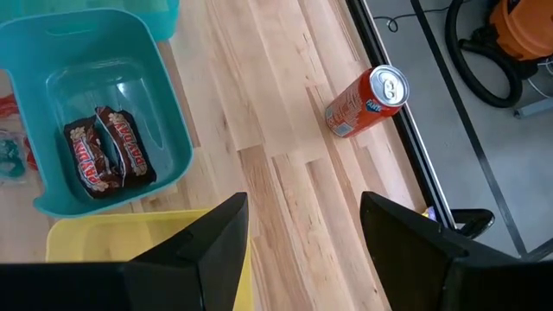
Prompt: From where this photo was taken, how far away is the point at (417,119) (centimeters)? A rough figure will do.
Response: 165 centimeters

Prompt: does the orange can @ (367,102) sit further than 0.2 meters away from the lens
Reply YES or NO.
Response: YES

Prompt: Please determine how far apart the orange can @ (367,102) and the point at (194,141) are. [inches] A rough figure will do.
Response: 9 inches

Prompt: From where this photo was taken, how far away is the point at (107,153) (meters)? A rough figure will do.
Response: 0.32 meters

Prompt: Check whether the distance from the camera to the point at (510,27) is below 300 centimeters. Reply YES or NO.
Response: YES

